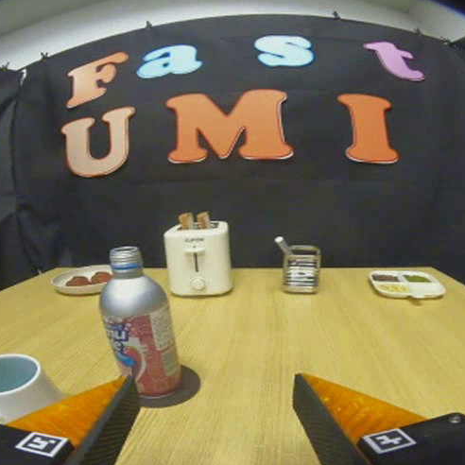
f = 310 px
the cream toaster at column 198, row 258 physical width: 0.132 m.
direct distance the shiny metal rack at column 301, row 268–the cream toaster at column 198, row 258: 0.222 m.
